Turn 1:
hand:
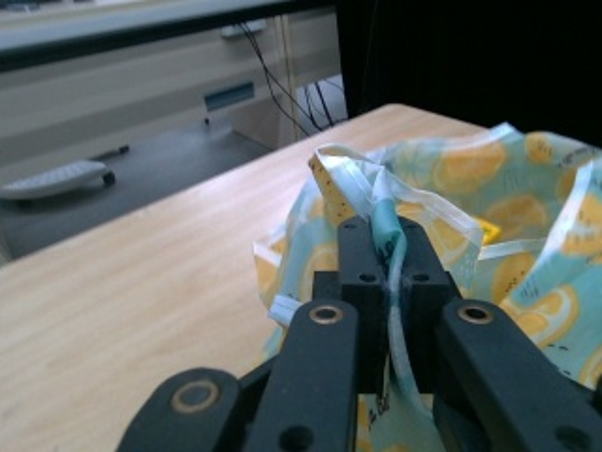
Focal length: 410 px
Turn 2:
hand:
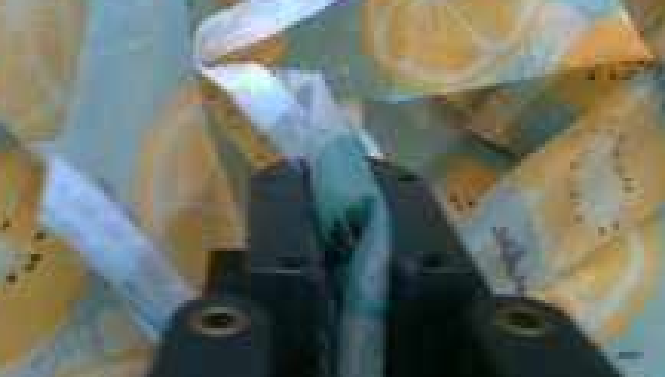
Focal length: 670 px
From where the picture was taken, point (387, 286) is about 8.3 cm away.
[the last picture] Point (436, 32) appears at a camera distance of 13.2 cm.
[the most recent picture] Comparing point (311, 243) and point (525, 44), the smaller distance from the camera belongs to point (311, 243).
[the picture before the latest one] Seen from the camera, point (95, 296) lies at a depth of 41.7 cm.
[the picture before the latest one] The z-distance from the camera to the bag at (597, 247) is 16.4 cm.
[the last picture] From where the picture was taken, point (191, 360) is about 6.3 cm away.
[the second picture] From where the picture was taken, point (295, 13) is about 12.1 cm away.
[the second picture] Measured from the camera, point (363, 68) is 11.9 cm away.
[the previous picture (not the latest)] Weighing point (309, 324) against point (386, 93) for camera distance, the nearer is point (309, 324).
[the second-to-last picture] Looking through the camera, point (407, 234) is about 10.3 cm away.
